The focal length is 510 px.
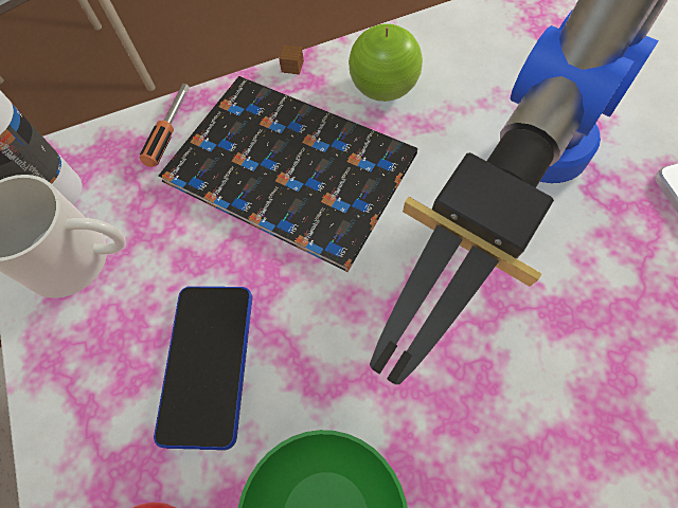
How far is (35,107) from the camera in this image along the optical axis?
1677 millimetres

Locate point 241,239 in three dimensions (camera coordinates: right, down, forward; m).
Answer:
(-0.096, -0.014, 0.498)

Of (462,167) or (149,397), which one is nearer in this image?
(462,167)

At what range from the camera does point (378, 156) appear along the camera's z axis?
519 millimetres

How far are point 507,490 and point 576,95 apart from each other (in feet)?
1.000

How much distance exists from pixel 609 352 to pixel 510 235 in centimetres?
17.8

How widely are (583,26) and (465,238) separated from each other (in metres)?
0.174

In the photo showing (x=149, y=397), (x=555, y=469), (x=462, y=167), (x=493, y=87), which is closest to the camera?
(x=462, y=167)

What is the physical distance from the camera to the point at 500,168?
0.363 meters

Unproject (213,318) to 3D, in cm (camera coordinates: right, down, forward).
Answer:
(-11.3, 5.8, 45.7)

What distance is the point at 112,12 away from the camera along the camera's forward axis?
4.633ft

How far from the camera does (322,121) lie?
1.776 feet

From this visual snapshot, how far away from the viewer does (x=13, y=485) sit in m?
0.834

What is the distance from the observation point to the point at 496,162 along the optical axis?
36.8 cm

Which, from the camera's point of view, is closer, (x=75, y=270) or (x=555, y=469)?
(x=555, y=469)

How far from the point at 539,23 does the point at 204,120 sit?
40.6 cm

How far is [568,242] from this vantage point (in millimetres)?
479
